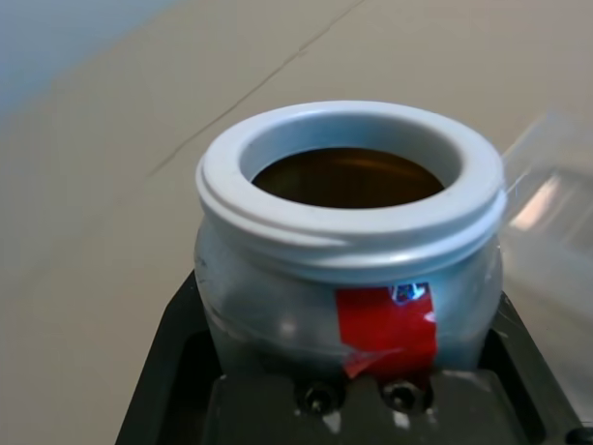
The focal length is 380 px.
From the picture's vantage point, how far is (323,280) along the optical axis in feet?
0.202

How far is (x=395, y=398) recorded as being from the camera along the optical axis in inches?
2.38

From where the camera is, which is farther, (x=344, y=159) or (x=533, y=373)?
(x=344, y=159)

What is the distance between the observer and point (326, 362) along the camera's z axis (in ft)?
0.209

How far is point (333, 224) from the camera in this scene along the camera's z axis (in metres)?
0.060

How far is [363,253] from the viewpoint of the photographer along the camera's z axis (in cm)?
6.0

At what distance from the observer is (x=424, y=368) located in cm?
6.5

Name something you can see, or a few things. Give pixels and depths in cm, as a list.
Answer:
- bottle (352, 251): 6.0 cm

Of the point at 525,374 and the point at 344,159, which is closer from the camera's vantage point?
the point at 525,374

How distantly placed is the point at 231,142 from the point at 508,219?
20.7 centimetres

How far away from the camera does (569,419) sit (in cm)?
6.2

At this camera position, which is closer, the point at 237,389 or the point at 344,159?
the point at 237,389

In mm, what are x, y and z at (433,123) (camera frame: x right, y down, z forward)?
(31, -22, 84)

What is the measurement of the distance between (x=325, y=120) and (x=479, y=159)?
0.037 m

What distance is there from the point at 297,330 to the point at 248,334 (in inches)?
0.41

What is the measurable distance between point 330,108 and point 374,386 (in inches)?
2.47

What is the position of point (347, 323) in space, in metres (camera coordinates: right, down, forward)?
(0.009, 0.017, 0.063)

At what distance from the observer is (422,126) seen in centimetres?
8.5
